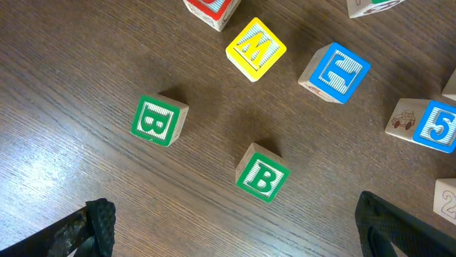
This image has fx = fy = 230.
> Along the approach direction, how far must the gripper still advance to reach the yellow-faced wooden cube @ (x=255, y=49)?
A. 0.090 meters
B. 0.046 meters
A
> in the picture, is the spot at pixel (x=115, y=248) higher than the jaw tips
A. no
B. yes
A
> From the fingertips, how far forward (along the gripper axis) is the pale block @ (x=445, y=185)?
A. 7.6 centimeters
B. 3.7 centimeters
A
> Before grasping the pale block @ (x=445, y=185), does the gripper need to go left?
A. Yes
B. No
B
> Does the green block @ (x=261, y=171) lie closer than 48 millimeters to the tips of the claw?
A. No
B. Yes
A
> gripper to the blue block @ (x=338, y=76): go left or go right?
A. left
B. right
B
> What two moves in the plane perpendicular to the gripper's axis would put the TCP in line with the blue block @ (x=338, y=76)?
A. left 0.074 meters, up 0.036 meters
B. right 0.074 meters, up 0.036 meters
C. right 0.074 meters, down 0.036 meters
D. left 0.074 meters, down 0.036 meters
B
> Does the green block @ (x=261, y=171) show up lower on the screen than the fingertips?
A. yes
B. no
B
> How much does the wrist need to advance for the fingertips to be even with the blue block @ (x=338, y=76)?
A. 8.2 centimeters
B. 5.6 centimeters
A
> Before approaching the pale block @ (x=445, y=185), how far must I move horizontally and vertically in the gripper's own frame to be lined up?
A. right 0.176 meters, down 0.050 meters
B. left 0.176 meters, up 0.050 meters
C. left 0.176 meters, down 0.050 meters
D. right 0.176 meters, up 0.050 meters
A
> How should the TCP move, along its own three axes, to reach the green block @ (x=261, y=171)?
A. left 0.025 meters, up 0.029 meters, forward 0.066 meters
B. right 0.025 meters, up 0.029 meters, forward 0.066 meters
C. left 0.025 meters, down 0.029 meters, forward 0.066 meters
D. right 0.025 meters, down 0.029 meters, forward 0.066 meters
D
